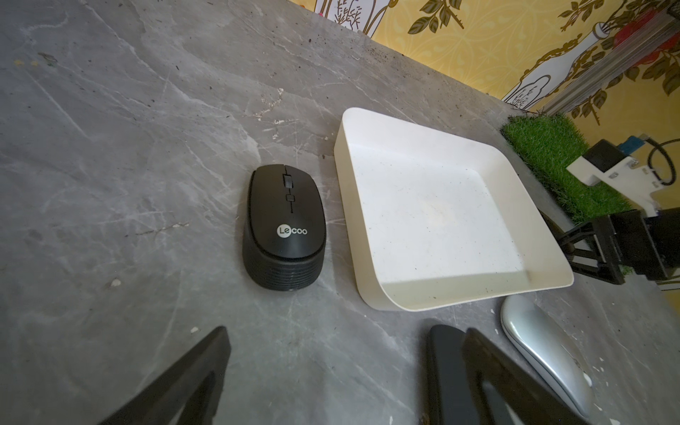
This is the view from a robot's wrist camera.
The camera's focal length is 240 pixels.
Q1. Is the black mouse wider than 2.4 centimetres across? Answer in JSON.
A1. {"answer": true}

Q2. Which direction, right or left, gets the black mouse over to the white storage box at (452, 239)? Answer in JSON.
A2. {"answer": "right"}

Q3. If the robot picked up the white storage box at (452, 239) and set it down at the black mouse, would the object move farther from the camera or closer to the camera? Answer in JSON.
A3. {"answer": "closer"}

